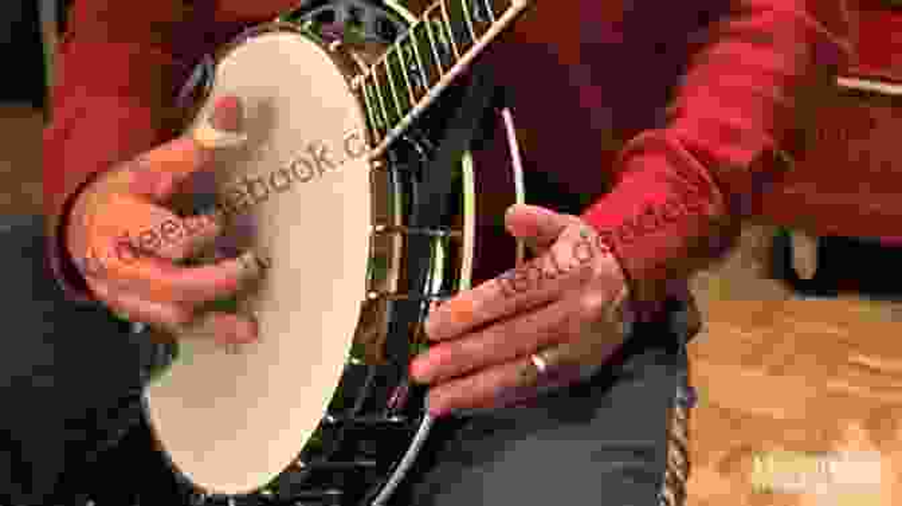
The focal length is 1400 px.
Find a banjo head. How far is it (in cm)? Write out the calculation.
Position in the image: (299, 263)
Edges: (235, 493), (316, 46)
Apparent size = √((316 − 235)² + (493 − 46)²) = 454 px
Actual size ≈ 27.0 cm
Distance from the camera = focal length × actual size ÷ apparent size = 1400 × 27.0 ÷ 454 = 83.3 cm
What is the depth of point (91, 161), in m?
0.94
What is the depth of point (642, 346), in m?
0.86
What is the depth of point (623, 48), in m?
0.89
